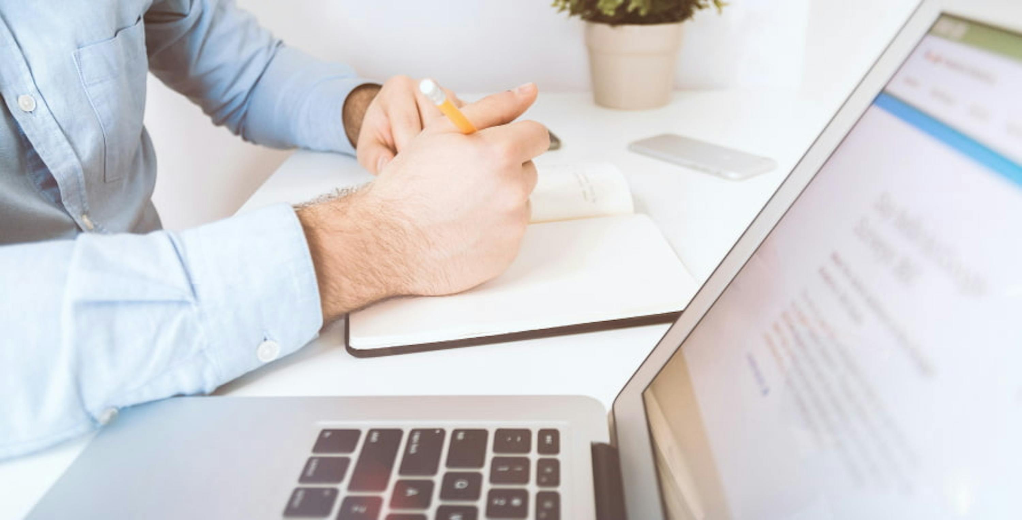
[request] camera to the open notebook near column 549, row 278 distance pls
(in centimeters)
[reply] Approx. 56.3 centimeters.
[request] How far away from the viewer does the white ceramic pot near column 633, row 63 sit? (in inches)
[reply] Approx. 35.7 inches.
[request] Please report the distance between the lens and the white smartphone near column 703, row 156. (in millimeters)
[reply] Approx. 769 millimeters.
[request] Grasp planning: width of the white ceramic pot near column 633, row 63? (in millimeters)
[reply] Approx. 87 millimeters.
